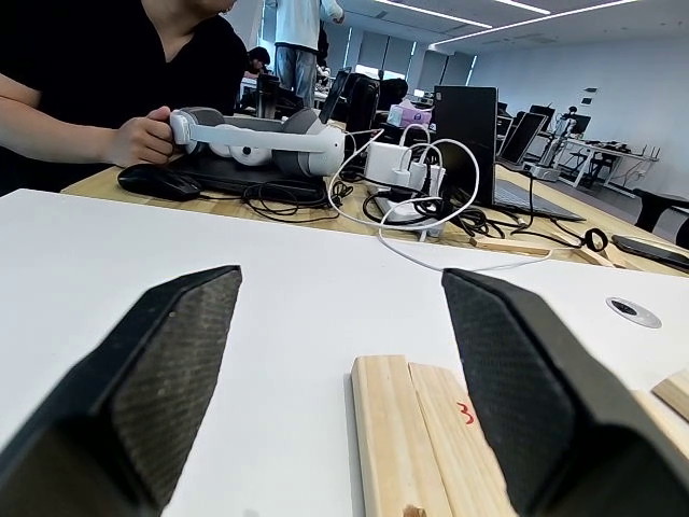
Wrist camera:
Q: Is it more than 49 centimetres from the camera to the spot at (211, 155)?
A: yep
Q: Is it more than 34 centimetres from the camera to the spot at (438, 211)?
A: yep
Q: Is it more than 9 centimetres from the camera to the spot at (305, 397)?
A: yep
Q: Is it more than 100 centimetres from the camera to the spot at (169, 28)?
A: nope
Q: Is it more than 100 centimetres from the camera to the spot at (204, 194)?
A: nope
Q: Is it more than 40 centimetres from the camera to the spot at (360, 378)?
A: nope
